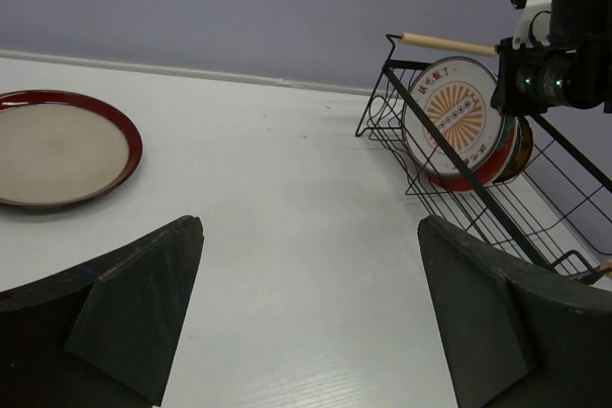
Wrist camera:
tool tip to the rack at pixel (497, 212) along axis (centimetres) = 18.5
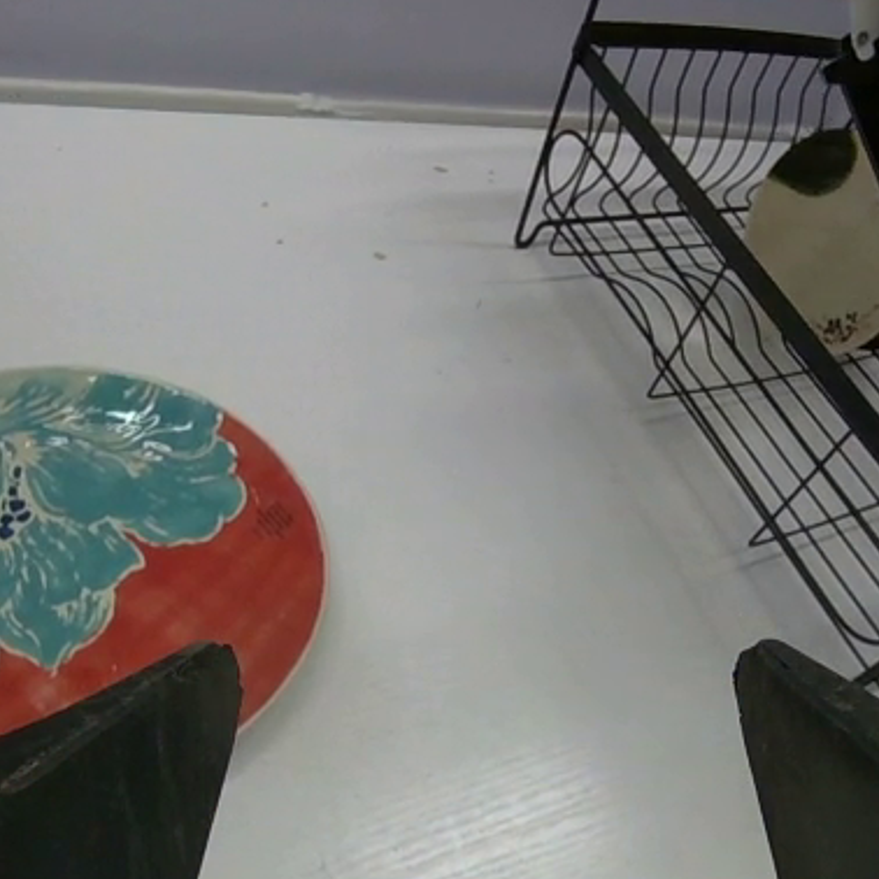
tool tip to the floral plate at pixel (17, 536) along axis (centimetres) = 17.7
